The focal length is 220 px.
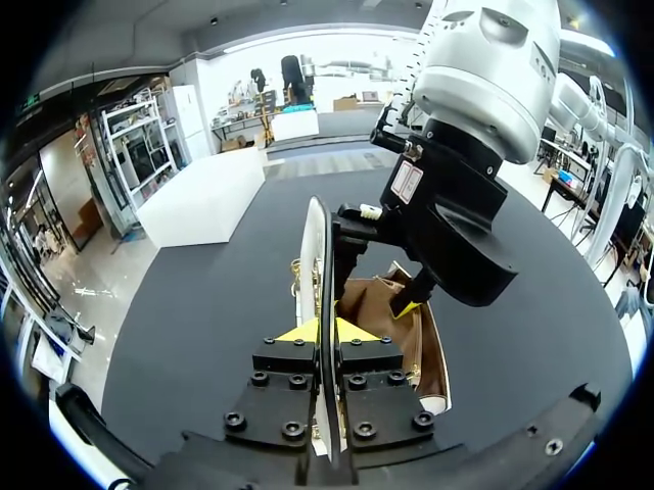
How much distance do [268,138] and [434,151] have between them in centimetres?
463.7

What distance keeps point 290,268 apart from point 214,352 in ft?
0.74

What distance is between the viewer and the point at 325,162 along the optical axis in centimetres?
89.4

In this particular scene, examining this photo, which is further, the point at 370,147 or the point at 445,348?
the point at 370,147

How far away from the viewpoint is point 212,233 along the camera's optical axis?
0.51 meters

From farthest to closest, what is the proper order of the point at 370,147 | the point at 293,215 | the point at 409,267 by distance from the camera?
the point at 370,147, the point at 293,215, the point at 409,267

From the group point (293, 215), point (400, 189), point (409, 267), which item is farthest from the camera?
point (293, 215)

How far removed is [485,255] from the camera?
8.9 centimetres

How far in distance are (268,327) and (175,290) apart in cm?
27.2

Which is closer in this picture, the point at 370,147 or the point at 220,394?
the point at 220,394

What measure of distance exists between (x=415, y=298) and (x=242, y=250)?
424 millimetres

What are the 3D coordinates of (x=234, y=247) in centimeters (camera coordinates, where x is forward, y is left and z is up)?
(51.1, 23.2, -1.0)

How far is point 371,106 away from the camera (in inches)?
141.18

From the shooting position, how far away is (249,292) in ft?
1.30

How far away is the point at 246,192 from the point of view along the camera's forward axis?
64.8 centimetres

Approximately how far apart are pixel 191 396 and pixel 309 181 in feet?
2.38

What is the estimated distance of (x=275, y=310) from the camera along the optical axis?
14.16 inches

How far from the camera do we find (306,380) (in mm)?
68

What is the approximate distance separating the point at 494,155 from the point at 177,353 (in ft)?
1.64

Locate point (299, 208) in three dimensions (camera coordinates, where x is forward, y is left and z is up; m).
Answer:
(0.616, 0.077, 0.100)

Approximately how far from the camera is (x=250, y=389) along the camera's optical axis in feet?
0.20

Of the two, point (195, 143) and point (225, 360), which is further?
point (195, 143)

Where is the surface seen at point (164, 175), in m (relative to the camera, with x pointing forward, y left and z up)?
(2.710, 2.696, 1.135)
